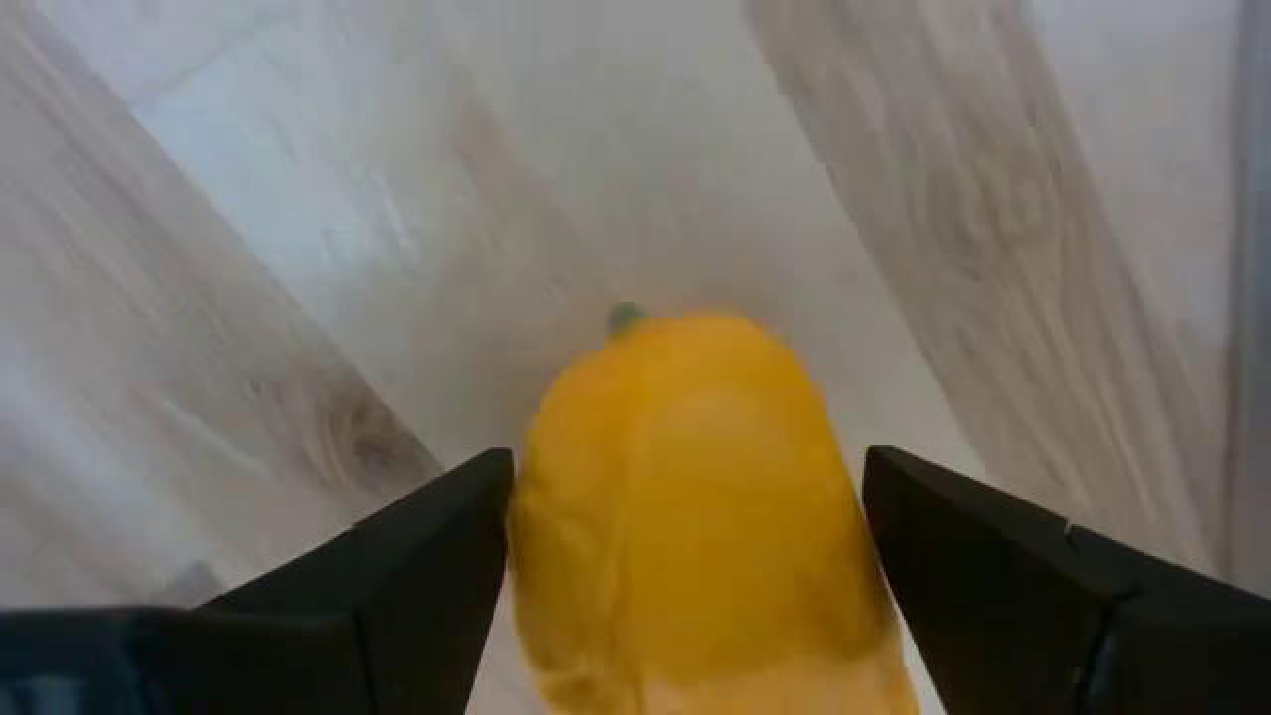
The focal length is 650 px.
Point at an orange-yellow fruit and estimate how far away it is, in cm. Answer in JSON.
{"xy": [684, 505], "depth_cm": 8.9}
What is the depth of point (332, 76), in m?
0.101
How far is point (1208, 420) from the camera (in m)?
0.155
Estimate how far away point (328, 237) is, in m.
0.107
